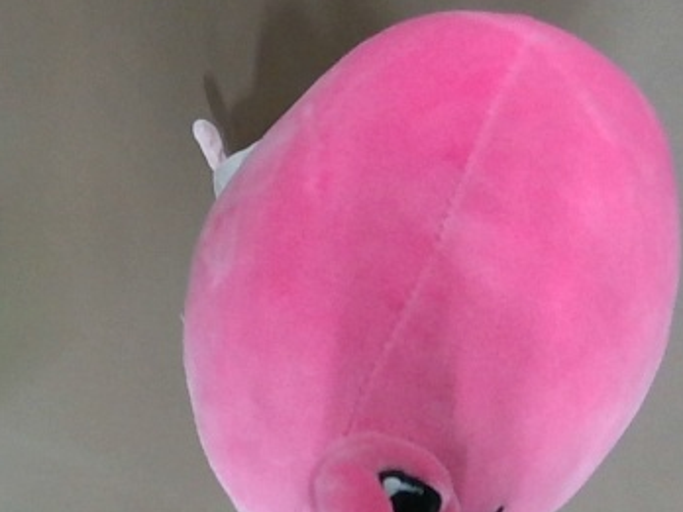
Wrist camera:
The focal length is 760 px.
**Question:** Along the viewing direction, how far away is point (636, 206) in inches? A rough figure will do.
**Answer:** Point (636, 206) lies at roughly 7 in from the camera.

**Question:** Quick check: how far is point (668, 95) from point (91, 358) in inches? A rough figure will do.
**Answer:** The distance of point (668, 95) from point (91, 358) is about 20 in.

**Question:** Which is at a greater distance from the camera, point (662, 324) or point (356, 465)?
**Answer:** Out of point (662, 324) and point (356, 465), the one further from the camera is point (662, 324).

